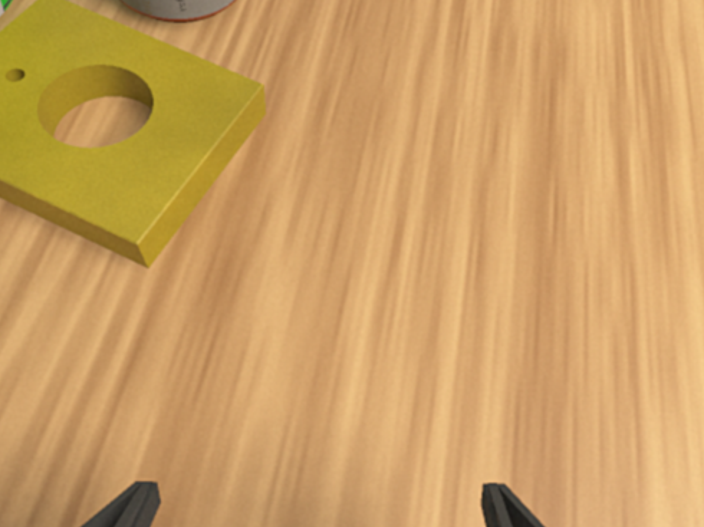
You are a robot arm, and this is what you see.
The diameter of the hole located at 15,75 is 0.6 centimeters.
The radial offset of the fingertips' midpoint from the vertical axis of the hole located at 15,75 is 17.0 centimeters.
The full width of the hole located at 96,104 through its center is 3.6 centimeters.
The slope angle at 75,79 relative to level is 90 degrees.
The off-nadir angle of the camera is 31 degrees.
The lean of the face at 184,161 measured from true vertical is 90 degrees.
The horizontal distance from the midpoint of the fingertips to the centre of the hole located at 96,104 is 14.6 centimeters.
